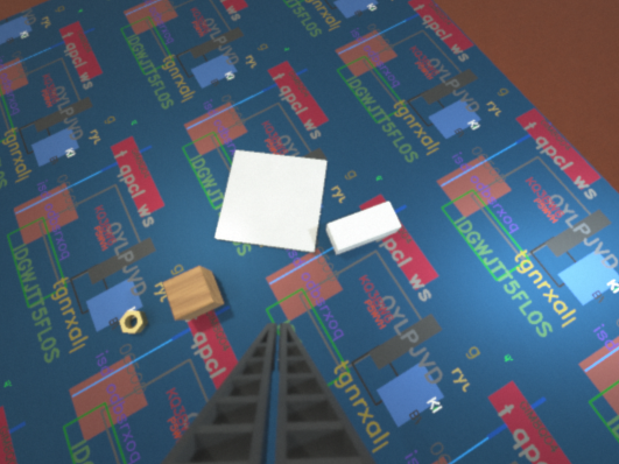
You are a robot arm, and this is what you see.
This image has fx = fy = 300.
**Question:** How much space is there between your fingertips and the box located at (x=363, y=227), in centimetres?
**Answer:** 18.4

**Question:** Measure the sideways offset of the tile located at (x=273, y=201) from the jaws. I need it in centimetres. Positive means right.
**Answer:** -1.1

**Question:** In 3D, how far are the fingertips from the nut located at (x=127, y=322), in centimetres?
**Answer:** 23.2

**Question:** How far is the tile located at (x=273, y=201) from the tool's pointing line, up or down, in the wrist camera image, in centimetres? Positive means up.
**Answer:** 3.2

